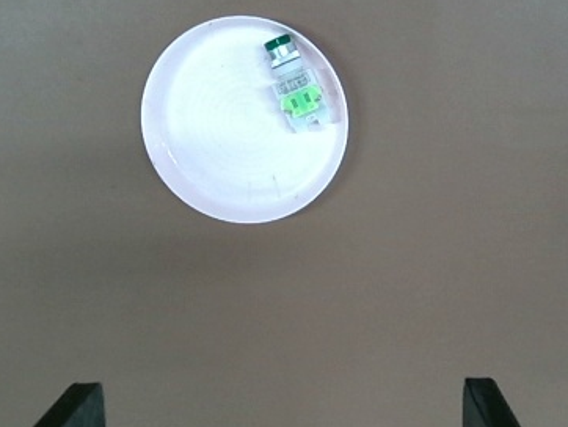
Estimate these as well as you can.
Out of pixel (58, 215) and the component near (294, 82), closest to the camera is the component near (294, 82).
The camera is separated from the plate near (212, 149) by 56 cm.
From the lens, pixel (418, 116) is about 53 cm away.
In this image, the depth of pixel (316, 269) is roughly 58 cm.
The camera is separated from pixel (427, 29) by 51 cm.
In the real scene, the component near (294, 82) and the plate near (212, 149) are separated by 10 cm, point to point.
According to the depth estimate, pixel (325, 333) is 60 cm from the camera.
